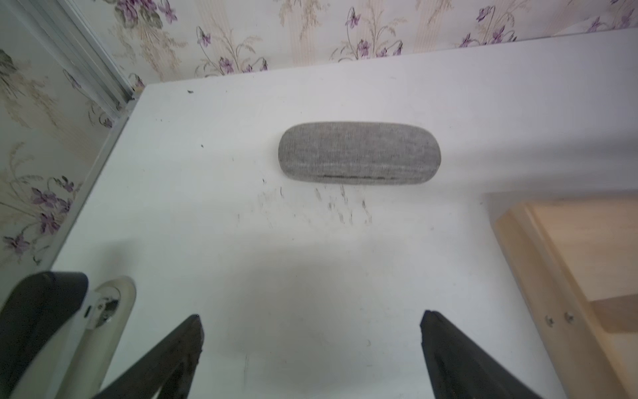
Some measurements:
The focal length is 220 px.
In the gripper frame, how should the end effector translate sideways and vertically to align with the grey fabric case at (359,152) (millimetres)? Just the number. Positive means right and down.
42, -28
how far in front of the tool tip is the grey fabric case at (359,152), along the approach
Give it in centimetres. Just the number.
14.3
